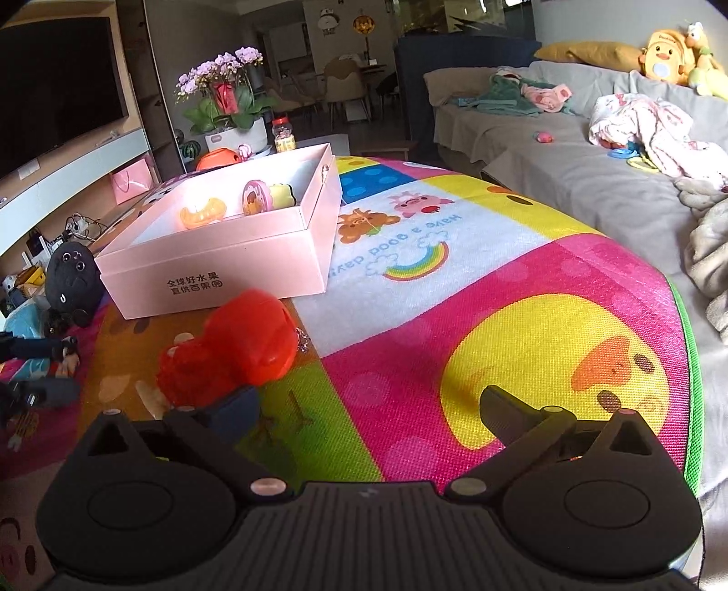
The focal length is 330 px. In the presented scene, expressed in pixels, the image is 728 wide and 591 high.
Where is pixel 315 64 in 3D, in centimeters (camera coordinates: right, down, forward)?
(-82.8, -377.2, 429.5)

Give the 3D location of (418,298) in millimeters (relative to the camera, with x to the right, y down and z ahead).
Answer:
(32, -5, 215)

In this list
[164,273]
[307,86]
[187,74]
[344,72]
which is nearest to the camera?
[164,273]

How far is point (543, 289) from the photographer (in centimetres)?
19.2

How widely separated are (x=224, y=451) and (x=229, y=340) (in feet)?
0.281

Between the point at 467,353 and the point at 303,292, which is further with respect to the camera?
the point at 303,292

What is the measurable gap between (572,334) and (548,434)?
11.3 centimetres

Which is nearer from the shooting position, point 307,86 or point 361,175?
point 361,175

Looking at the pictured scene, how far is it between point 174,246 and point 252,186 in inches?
5.26

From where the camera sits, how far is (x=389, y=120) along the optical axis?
3.423 m

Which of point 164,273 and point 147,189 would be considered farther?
point 147,189

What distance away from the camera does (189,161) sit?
2.584 m

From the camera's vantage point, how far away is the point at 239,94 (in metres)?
1.063

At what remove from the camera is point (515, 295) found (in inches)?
7.67

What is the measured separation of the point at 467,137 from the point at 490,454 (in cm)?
133.7

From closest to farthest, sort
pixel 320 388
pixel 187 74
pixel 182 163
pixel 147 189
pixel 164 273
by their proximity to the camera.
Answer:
pixel 320 388 < pixel 164 273 < pixel 187 74 < pixel 147 189 < pixel 182 163

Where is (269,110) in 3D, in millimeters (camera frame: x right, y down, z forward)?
(-400, -788, 1164)

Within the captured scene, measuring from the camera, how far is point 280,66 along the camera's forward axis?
4445 millimetres

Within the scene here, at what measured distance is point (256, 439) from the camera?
0.496 feet

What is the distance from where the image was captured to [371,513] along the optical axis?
0.049 m

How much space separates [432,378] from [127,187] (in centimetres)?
267.5

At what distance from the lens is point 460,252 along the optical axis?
240mm

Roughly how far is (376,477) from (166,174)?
2970 millimetres
